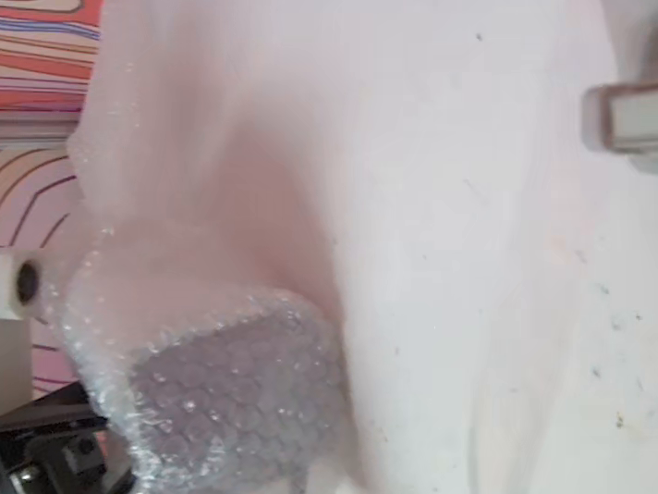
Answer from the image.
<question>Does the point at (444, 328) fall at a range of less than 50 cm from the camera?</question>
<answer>Yes</answer>
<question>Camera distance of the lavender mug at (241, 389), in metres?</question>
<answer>About 0.275 m</answer>
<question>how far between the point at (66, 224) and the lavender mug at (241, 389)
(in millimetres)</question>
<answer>About 722 mm</answer>
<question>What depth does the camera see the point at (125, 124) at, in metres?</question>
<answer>About 0.692 m</answer>
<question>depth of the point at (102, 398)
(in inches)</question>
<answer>About 10.8 in</answer>
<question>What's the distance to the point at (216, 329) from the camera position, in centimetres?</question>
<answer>About 27.4 cm</answer>
